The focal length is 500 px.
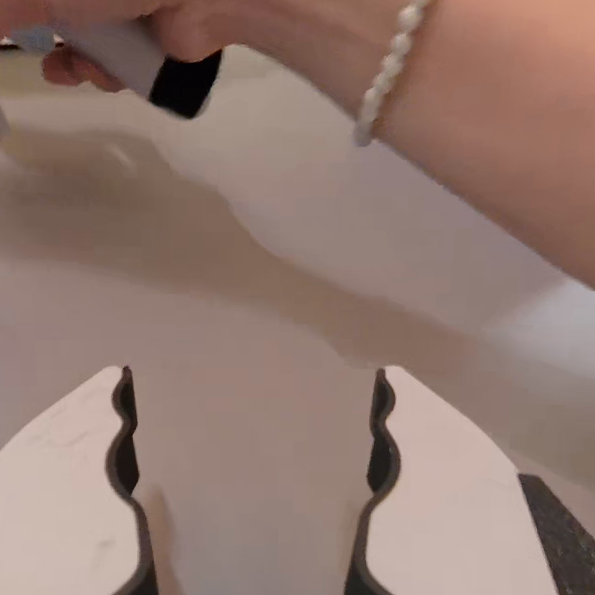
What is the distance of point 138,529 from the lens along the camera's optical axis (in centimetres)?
7.0

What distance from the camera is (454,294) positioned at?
0.31 metres

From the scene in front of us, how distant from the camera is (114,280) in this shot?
0.25m

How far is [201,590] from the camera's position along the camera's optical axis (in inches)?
6.00

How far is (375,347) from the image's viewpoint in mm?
263

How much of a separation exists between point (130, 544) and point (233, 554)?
0.11 metres

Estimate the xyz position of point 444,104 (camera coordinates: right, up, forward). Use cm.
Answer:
(4.4, 5.5, 17.8)

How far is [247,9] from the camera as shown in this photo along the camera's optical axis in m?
0.19

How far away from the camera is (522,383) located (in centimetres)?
27.3

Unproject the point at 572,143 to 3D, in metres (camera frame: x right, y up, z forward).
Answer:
(0.080, 0.041, 0.170)

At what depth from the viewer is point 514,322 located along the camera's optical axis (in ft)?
1.01

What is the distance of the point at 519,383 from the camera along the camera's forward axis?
0.27 metres

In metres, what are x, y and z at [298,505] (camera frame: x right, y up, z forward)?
(0.001, -0.083, 0.186)
